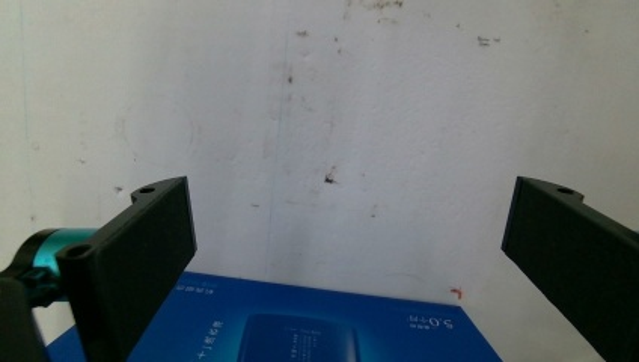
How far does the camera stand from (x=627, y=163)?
244 millimetres

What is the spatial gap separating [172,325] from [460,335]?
182mm

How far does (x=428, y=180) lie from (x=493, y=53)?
9.9 centimetres

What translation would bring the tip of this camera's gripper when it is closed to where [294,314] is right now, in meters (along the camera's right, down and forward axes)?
(-0.026, 0.079, 0.099)

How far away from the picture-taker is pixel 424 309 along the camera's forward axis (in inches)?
9.59

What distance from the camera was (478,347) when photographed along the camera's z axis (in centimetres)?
20.7

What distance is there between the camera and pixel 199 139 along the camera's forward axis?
23.5 cm

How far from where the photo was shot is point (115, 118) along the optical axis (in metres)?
0.231

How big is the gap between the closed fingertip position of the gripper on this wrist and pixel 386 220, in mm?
142

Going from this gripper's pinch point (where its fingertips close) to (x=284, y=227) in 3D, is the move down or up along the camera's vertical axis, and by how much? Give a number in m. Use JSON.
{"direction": "down", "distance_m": 0.027}

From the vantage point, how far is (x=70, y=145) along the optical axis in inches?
9.22

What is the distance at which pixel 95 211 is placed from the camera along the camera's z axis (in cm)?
24.3

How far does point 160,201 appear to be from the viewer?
0.079 meters

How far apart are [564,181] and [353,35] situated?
0.629 feet

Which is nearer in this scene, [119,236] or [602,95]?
[119,236]

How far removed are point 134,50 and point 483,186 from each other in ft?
0.879

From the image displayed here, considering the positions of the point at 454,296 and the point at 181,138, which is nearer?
the point at 181,138

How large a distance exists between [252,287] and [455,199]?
16.6 cm

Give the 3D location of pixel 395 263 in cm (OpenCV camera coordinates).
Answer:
(5.9, 6.4, 25.3)

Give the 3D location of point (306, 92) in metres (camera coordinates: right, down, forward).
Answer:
(-0.009, -0.062, 0.231)

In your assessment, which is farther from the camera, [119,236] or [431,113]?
[431,113]

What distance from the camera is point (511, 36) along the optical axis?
0.746 feet

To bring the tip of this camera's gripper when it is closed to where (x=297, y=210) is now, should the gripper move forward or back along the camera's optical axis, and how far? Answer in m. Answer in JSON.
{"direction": "forward", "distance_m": 0.131}

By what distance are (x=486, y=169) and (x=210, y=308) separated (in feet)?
0.708

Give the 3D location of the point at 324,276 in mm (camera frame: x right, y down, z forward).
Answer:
(4, 74, 254)
